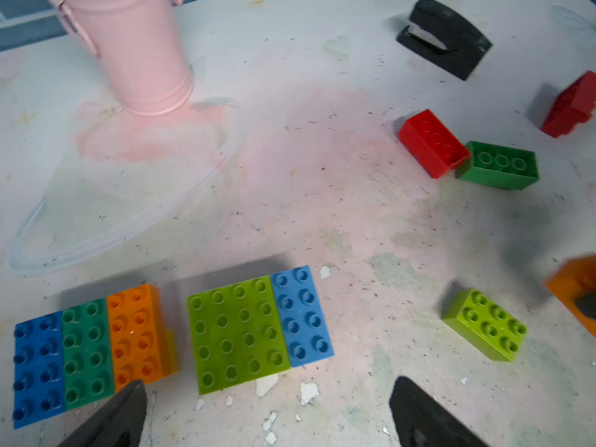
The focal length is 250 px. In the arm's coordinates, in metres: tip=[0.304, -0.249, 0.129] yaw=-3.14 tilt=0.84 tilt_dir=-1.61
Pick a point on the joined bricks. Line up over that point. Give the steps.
Joined bricks: at (241, 329)
Spot straight below the gripper: (264, 364)
Gap right in the picture: about -0.016 m
Gap up in the picture: about 0.022 m
Picture right, in the arm's axes = (cos(yaw), sin(yaw)) = (cos(-3.14), sin(-3.14)) = (-1.000, -0.002)
Picture up, in the arm's axes = (-sin(yaw), cos(yaw)) = (0.002, -1.000)
Move = gap right * picture right + gap up * picture up = -0.016 * (-1.000, -0.002) + 0.022 * (0.002, -1.000) = (0.016, -0.022) m
Goal = tip + move = (0.304, -0.249) + (0.016, -0.022) = (0.320, -0.271) m
Length of the move = sqrt(0.016^2 + (-0.022)^2) = 0.027 m
Already lined up (within 0.02 m)? 0.027 >= 0.02, so no
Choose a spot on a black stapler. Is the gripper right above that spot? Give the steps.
Black stapler: at (446, 37)
Spot straight below the gripper: (264, 364)
Gap right in the picture: about 0.208 m
Gap up in the picture: about 0.318 m
Picture right, in the arm's axes = (cos(yaw), sin(yaw)) = (cos(-3.14), sin(-3.14)) = (-1.000, -0.002)
Picture up, in the arm's axes = (-sin(yaw), cos(yaw)) = (0.002, -1.000)
Move = gap right * picture right + gap up * picture up = 0.208 * (-1.000, -0.002) + 0.318 * (0.002, -1.000) = (-0.207, -0.318) m
Goal = tip + move = (0.304, -0.249) + (-0.207, -0.318) = (0.097, -0.567) m
Length of the move = sqrt((-0.207)^2 + (-0.318)^2) = 0.379 m
Lined up (within 0.02 m)? 0.379 >= 0.02, so no
